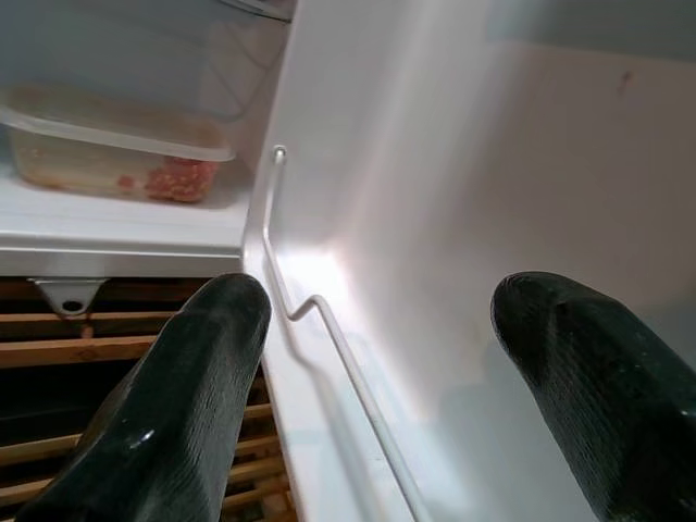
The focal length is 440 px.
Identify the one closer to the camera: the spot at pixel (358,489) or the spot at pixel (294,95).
Of the spot at pixel (358,489) and the spot at pixel (294,95), the shallower in depth is the spot at pixel (358,489).
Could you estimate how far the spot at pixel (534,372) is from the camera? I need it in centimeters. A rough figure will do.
Measured from the camera, the spot at pixel (534,372) is 9 centimeters away.
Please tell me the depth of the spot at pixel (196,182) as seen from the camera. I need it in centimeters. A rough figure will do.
The distance from the camera to the spot at pixel (196,182) is 43 centimeters.
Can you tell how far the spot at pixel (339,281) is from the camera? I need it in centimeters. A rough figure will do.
The camera is separated from the spot at pixel (339,281) by 29 centimeters.
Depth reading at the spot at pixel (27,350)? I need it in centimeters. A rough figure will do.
The depth of the spot at pixel (27,350) is 30 centimeters.
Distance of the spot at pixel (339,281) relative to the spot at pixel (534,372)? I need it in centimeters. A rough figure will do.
The straight-line distance between the spot at pixel (534,372) and the spot at pixel (339,281) is 20 centimeters.
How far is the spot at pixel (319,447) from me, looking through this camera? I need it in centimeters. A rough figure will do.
The spot at pixel (319,447) has a depth from the camera of 17 centimeters.
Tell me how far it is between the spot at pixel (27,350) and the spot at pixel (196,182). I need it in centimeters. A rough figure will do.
The spot at pixel (27,350) and the spot at pixel (196,182) are 20 centimeters apart.
